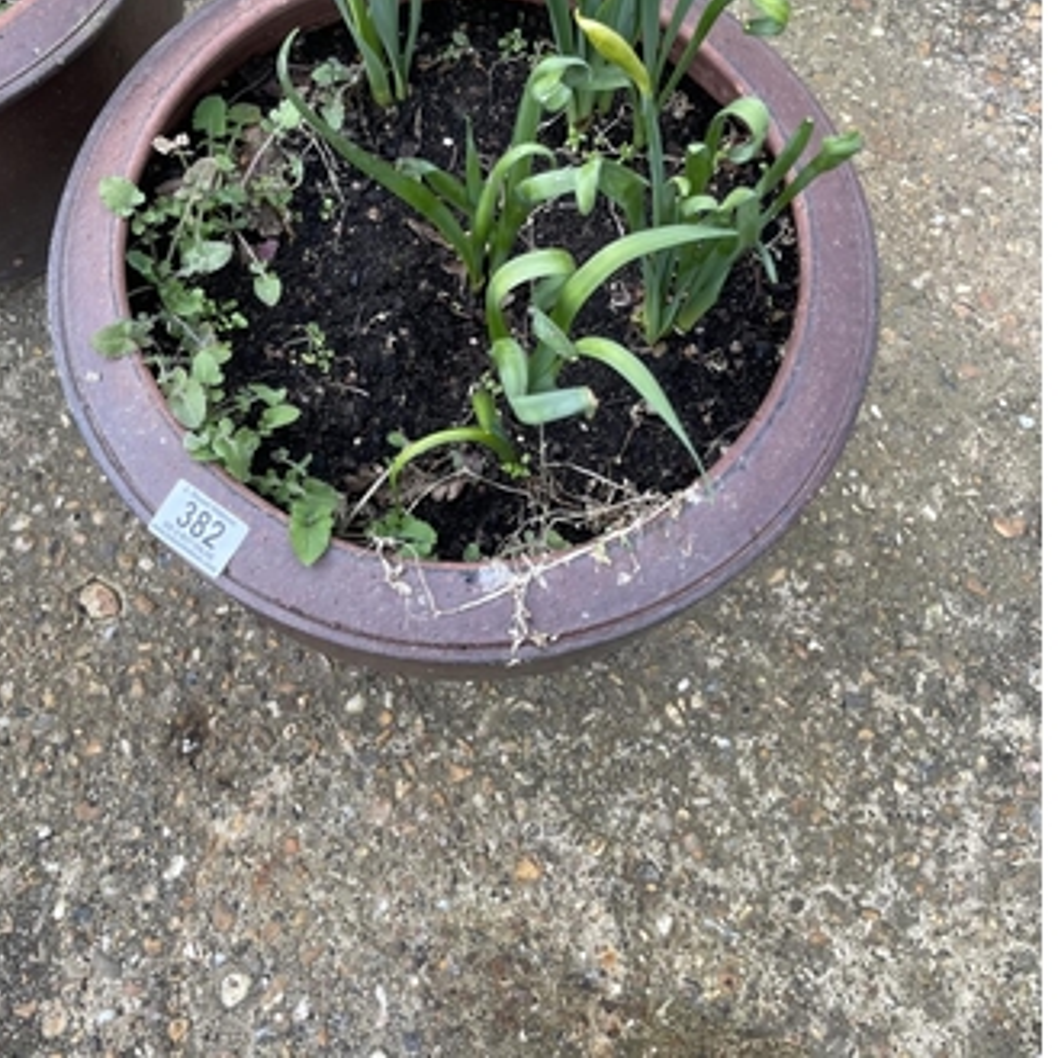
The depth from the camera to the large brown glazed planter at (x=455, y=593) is one hundred three centimetres.
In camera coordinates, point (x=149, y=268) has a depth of one hundred thirteen centimetres.
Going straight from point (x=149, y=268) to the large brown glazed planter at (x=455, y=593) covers twenty-five centimetres.
